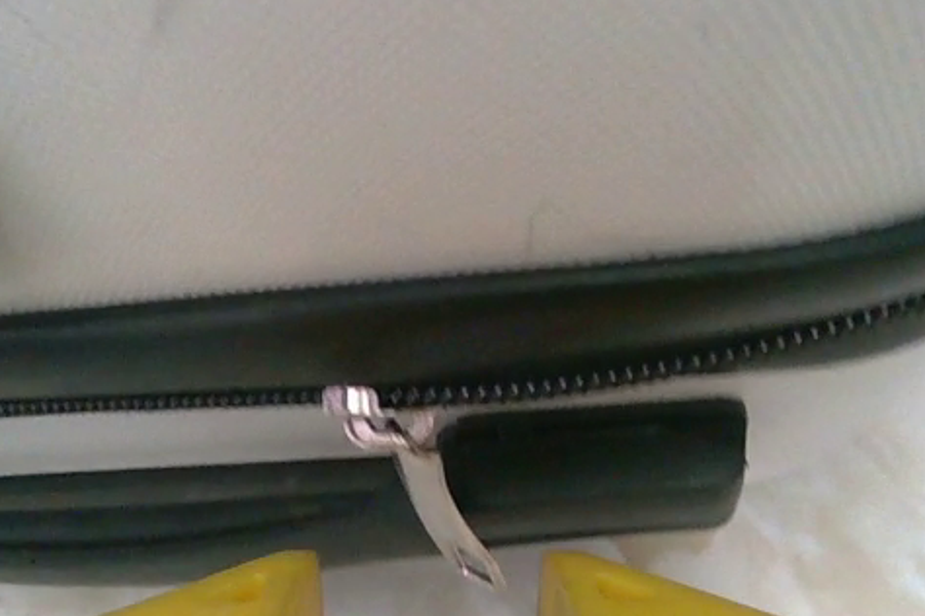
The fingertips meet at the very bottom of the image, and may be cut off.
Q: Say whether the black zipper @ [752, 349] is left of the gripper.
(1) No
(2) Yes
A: 1
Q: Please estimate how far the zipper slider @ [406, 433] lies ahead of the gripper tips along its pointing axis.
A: 0.6 centimetres
